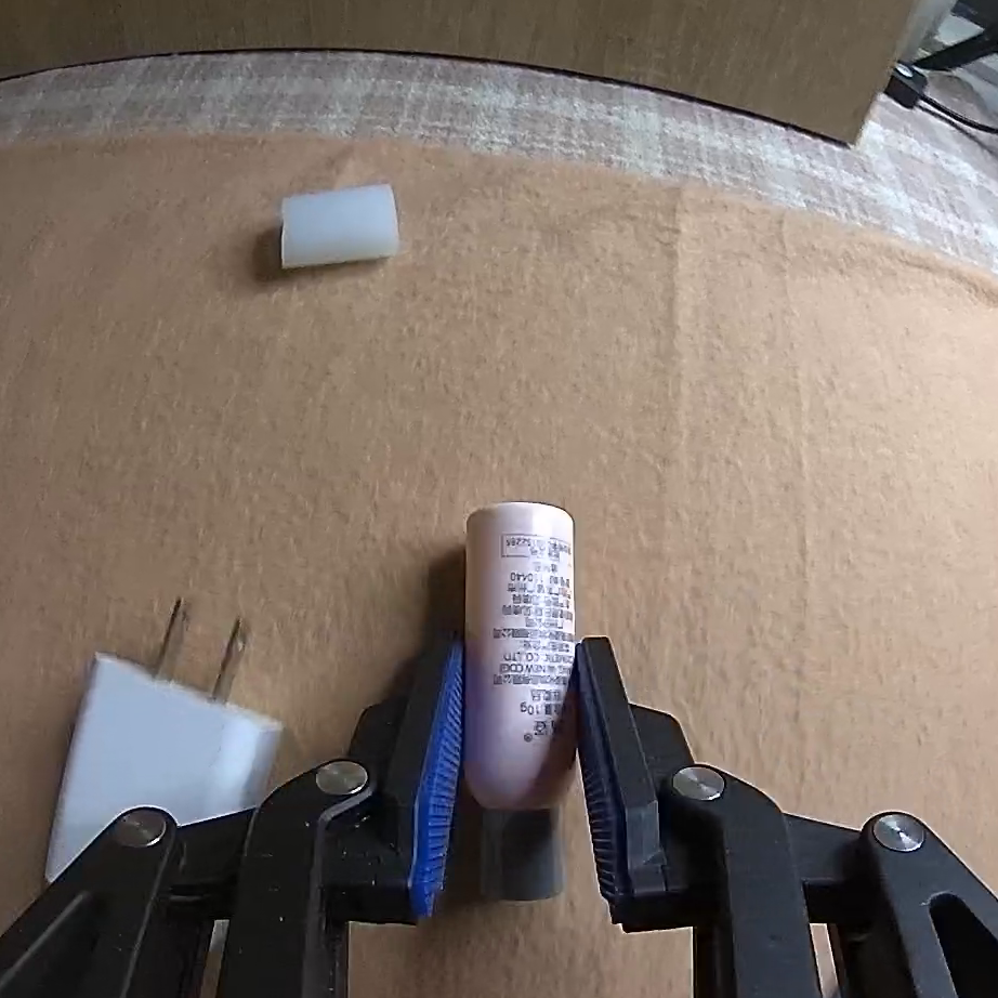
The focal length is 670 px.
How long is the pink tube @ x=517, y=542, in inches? about 2.1 inches
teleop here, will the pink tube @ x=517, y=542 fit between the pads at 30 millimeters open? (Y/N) Y
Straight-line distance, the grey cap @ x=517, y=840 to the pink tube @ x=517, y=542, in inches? about 2.1 inches
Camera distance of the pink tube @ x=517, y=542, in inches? about 4.6 inches
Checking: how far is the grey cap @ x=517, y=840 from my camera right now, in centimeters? about 10.4 centimeters
